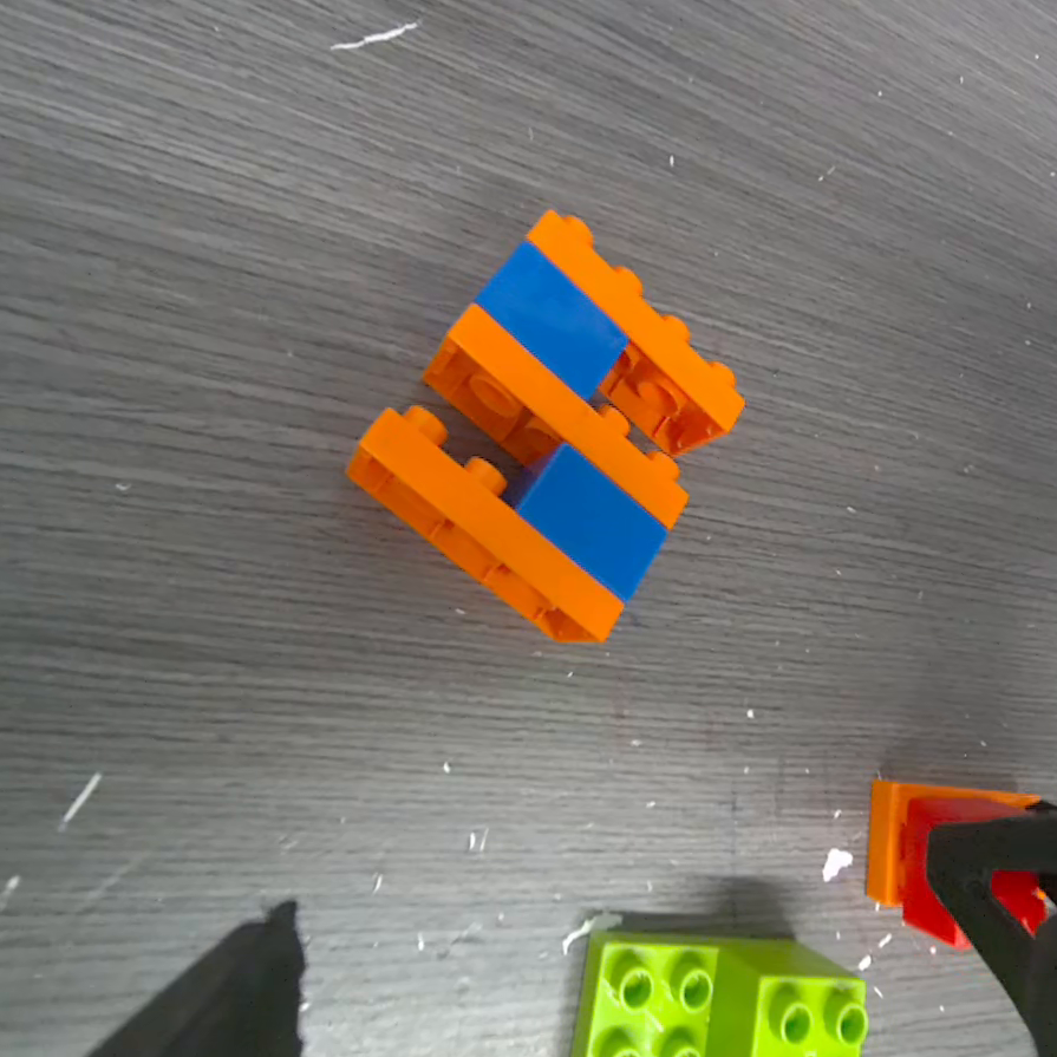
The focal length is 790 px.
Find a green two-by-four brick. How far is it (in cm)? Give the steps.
Location: (723, 1017)
Edges: (576, 1025), (861, 1047)
Size in pixels = sqrt((861 - 576)**2 + (1047 - 1025)**2) = 286 px
True size ~ 6.7 cm
Distance = focal length * true size / size in pixels = 790 * 6.7 / 286 = 18.5 cm
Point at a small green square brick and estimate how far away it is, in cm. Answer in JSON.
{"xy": [652, 978], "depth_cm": 18.6}
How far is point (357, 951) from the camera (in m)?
0.171
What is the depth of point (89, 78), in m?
0.168
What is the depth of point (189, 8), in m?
0.179
